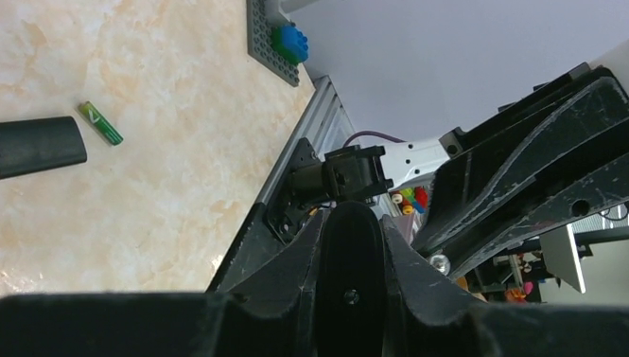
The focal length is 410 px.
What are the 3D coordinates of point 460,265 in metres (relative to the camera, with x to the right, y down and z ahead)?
(0.065, 0.039, 0.177)

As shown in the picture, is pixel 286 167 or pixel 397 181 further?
pixel 286 167

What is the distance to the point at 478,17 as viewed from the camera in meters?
0.70

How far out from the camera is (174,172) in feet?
1.46

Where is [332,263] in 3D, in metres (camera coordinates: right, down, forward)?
(0.004, 0.018, 0.086)

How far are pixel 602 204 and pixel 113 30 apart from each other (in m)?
0.43

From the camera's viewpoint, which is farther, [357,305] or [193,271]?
[193,271]

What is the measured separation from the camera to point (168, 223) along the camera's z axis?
0.42m

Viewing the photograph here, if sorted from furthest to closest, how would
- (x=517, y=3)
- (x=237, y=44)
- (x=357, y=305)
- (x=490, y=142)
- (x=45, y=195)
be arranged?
(x=517, y=3) > (x=237, y=44) > (x=45, y=195) > (x=490, y=142) > (x=357, y=305)

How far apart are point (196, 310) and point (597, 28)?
0.85m

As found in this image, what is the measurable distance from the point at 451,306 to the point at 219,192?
44.8 centimetres

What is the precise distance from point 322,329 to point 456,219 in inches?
4.55

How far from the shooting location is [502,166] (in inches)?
7.22

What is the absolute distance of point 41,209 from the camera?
0.32 metres

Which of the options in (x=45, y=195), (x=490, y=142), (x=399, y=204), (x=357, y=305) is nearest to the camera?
(x=357, y=305)

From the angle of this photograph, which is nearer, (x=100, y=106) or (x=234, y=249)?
(x=100, y=106)

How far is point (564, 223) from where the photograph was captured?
18.2 centimetres

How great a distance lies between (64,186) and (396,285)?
33.4 cm

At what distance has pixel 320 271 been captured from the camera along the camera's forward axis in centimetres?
8.7

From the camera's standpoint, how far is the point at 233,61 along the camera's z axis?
57.5 centimetres

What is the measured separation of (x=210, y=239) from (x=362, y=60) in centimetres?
50.7

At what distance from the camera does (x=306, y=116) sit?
740 millimetres

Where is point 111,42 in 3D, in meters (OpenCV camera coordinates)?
(-0.195, -0.131, 0.407)
